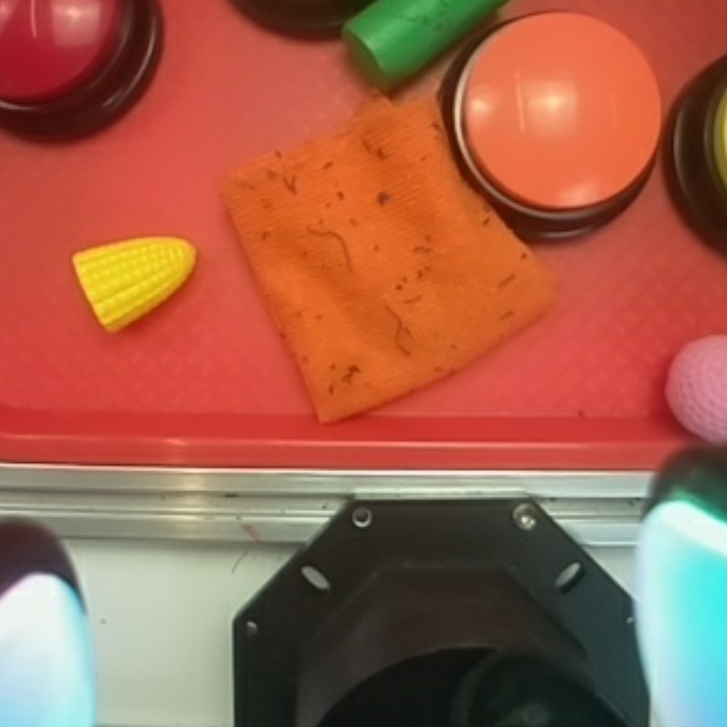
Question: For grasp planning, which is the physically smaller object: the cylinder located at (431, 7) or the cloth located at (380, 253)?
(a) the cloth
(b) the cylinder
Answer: b

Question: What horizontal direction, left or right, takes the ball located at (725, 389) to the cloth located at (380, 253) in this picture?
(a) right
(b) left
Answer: b

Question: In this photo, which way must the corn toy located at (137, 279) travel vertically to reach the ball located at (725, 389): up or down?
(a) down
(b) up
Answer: a

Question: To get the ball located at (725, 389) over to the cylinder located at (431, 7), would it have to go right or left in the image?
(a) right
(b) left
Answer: b

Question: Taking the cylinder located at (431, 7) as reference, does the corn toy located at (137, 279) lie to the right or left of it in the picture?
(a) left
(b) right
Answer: a

